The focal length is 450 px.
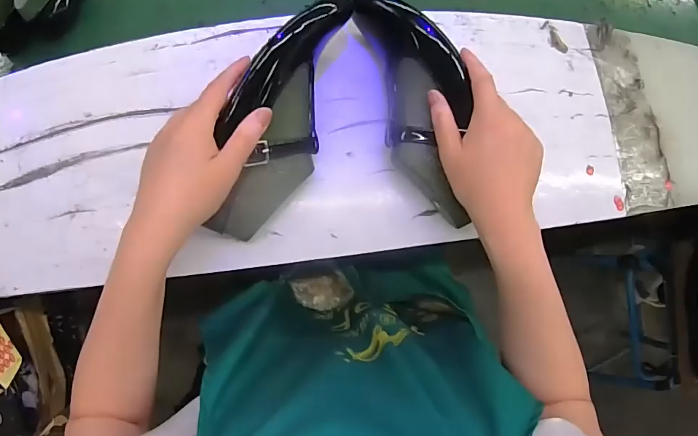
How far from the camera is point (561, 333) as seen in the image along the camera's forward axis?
360 mm

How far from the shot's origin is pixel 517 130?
340 millimetres

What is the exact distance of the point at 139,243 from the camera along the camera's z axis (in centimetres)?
29.9

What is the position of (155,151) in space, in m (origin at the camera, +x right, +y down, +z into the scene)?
(-0.147, -0.053, 0.316)

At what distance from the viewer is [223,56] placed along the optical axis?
409mm

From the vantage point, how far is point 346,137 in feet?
1.384

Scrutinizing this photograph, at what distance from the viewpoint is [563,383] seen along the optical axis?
0.359 meters

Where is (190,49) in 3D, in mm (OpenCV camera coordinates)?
(-155, -171, 405)

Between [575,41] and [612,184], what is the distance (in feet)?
0.590

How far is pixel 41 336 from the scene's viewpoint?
57.8cm

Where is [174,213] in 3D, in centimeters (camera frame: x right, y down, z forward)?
(-12.4, -0.4, 30.3)

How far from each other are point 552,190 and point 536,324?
158 millimetres

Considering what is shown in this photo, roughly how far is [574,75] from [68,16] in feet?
2.003

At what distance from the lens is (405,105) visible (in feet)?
1.256

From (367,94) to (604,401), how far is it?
1.052m

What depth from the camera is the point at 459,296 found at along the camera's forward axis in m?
0.634
